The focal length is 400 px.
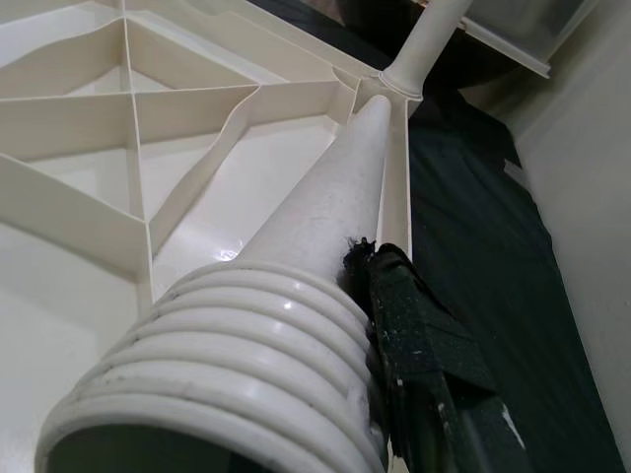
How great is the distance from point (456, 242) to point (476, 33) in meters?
0.324

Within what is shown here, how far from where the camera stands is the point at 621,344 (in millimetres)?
285

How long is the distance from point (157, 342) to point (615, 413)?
12.27 inches

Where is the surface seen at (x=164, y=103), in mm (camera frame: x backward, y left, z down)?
(-185, 70, -60)

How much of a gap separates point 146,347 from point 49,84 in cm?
17.8

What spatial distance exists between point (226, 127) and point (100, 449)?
0.540 feet

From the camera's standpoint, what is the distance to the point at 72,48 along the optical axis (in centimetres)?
19.1

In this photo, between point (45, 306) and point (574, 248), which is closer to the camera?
point (45, 306)

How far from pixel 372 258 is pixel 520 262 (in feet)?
0.871

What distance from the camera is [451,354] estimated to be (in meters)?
0.064

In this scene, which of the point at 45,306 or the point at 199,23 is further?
the point at 199,23

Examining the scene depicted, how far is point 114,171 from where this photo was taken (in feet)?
0.563

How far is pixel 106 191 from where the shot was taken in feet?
0.535

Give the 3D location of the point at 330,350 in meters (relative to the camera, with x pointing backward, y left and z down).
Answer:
(-0.069, -0.003, 0.020)

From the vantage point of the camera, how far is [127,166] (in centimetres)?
17.3

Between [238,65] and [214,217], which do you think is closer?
[214,217]

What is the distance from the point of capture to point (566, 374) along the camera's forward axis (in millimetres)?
245

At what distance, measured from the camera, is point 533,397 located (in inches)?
8.53

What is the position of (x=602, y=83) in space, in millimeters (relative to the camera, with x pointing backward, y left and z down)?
(-483, -355, -184)

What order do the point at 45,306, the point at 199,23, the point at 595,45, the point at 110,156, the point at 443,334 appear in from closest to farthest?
1. the point at 443,334
2. the point at 45,306
3. the point at 110,156
4. the point at 199,23
5. the point at 595,45

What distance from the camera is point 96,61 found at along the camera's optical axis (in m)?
0.209

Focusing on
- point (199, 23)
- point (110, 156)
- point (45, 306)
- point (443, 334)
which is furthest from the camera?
point (199, 23)

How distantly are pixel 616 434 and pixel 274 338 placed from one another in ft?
0.944
